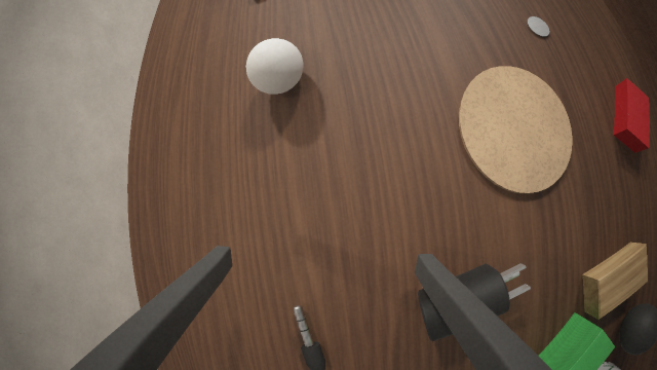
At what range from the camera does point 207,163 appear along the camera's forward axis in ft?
0.65

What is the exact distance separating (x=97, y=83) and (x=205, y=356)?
446 mm

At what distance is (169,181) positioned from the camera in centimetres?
20.9

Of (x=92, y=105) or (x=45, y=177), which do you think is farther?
(x=92, y=105)

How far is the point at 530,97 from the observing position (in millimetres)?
128

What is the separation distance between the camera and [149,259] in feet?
0.69

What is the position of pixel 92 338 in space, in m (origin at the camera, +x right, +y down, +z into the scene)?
(-0.344, 0.224, 0.219)

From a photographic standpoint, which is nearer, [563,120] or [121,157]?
[563,120]

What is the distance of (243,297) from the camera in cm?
17.5

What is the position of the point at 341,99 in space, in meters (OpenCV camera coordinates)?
(0.009, -0.058, 0.169)

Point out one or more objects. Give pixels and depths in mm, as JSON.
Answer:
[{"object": "coaster", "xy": [515, 130], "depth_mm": 131}, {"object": "plug", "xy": [311, 345], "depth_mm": 148}, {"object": "block", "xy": [602, 274], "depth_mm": 91}, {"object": "ball", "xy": [274, 66], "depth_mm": 147}, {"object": "coin", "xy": [538, 27], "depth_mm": 128}]

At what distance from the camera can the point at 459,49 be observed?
0.15 meters

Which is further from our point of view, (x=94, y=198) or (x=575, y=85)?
(x=94, y=198)

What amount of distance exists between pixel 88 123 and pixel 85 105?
1.27 inches

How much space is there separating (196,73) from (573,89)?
0.33 metres

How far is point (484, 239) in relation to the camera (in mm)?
135

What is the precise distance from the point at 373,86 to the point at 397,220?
0.291 ft

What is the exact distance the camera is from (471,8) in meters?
0.15
